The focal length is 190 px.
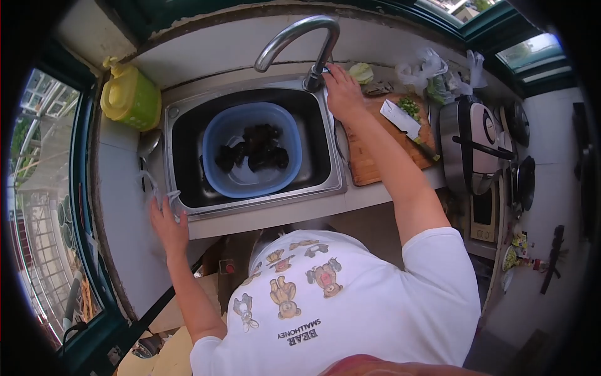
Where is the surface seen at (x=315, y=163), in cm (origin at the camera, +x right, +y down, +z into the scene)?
(4.7, -10.5, 69.0)

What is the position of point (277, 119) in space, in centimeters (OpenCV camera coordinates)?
(-8.9, -25.9, 65.1)

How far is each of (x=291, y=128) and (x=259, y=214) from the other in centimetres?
30.3

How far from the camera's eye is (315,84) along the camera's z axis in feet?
1.669

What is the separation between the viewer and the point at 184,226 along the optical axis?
1.265 ft

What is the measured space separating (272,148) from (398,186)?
48.1 centimetres

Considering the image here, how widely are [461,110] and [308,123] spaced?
574 mm

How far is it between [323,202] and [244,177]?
303 mm

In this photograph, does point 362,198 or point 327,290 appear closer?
point 327,290

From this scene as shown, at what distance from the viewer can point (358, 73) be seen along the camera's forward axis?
1.606 ft

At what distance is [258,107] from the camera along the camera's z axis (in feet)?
2.021

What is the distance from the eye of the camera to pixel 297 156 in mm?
598

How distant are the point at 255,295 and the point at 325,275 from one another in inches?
4.31

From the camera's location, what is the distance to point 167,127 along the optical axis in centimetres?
46.4

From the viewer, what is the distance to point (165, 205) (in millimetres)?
380

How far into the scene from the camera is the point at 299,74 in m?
0.522

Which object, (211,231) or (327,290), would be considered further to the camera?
(211,231)

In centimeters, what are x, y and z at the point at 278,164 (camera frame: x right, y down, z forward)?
(-8.7, -10.1, 67.7)

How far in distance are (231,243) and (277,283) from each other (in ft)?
3.444

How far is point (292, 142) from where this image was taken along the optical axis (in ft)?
2.027

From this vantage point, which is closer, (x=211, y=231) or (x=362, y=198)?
(x=211, y=231)
